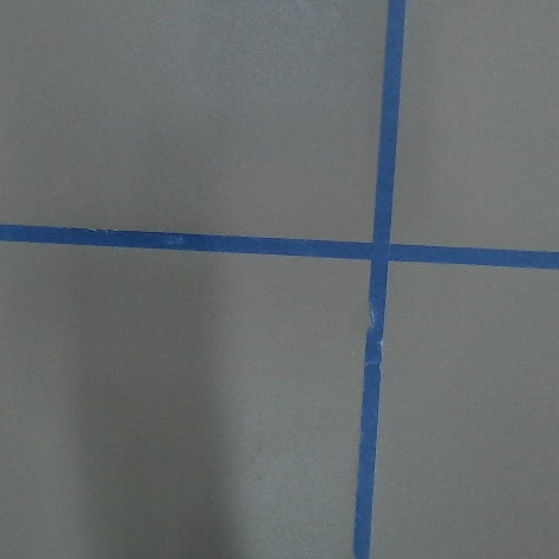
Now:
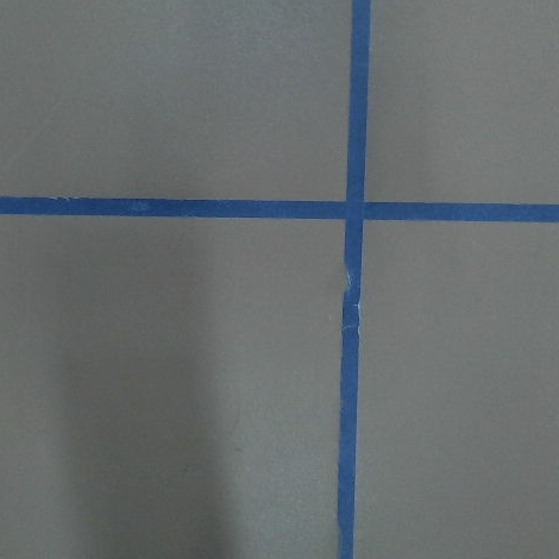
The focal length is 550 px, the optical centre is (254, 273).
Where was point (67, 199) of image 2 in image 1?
[106, 231]
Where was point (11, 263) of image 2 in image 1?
[49, 290]
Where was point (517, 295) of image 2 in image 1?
[535, 338]
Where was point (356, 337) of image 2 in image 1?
[377, 373]
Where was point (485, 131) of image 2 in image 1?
[508, 180]
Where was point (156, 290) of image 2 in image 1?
[187, 321]
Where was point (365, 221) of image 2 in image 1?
[391, 262]
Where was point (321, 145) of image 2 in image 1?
[351, 188]
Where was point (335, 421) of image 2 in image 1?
[355, 453]
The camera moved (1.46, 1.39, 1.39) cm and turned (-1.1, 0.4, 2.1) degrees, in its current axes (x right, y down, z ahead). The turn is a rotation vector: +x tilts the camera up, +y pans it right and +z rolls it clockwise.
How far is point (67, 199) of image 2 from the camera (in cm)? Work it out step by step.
Match in image 1: (106, 231)
Lens distortion: small
Corrected for the turn = (106, 231) rotated by (1.1, -0.4, -2.1) degrees = (100, 226)
Shift in x = 100 - 67 = 33 px
Pixels from centre = 100 - 254 = -154 px
Depth = (focal length * move right - pixels from centre * move ahead) / shift = (550 * 1.46 - (-154) * 1.39) / 33 = (803 - (-214.06)) / 33 = 1017.06 / 33 = 30.8 cm
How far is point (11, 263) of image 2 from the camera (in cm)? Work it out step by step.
Match in image 1: (49, 290)
Lens distortion: small
Corrected for the turn = (49, 290) rotated by (1.1, -0.4, -2.1) degrees = (45, 287)
Shift in x = 45 - 11 = 34 px
Pixels from centre = 45 - 254 = -209 px
Depth = (focal length * move right - pixels from centre * move ahead) / shift = (550 * 1.46 - (-209) * 1.39) / 34 = (803 - (-290.51)) / 34 = 1093.51 / 34 = 32.2 cm
